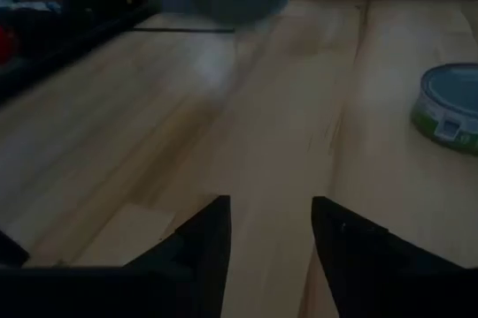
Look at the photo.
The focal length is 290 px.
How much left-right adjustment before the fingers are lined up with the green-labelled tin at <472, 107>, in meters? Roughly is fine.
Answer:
right: 0.15 meters
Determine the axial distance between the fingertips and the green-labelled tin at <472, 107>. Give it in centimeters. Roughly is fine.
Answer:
11 centimeters
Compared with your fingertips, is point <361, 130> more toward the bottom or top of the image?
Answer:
top
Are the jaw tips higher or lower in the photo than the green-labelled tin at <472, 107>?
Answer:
lower
